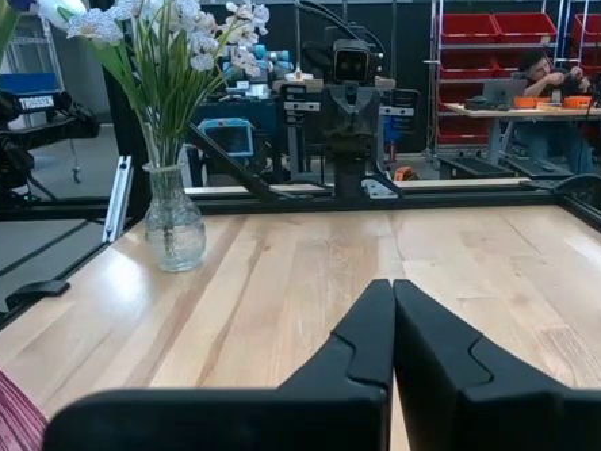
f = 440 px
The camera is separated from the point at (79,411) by 0.037 m.
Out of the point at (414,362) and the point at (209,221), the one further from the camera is the point at (209,221).
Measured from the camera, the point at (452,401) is 0.060 m away.
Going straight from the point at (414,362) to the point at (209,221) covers 0.692 m.
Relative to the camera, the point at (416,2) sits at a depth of 3.911 m.
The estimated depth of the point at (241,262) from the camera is 0.587 m.
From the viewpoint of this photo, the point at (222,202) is 0.785 m away.
